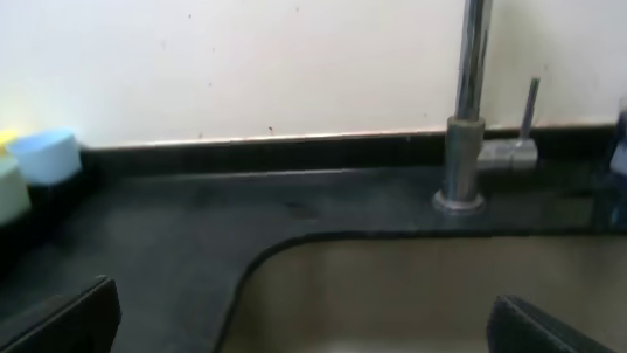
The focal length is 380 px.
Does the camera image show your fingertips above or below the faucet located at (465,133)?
Below.
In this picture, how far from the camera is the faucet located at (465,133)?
15.5 inches.
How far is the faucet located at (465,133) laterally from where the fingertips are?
Right by 6.4 inches.
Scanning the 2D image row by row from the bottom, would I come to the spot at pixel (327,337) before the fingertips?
Yes.
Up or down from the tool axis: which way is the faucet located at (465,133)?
Down.
